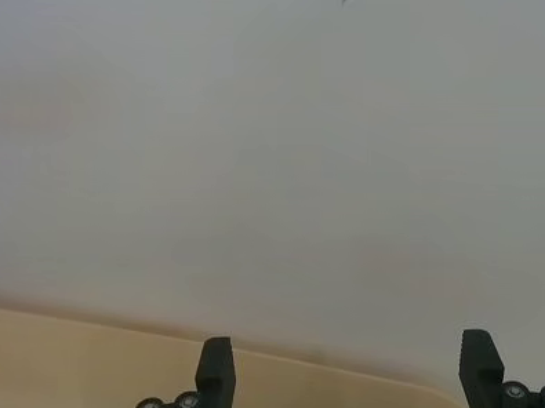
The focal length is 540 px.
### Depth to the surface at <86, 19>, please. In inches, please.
Depth: 8.8 in.

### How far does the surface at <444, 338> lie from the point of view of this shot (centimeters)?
It's 29.4 cm away.

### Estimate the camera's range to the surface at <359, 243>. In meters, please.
0.266 m from the camera.

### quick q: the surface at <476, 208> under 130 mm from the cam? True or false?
false

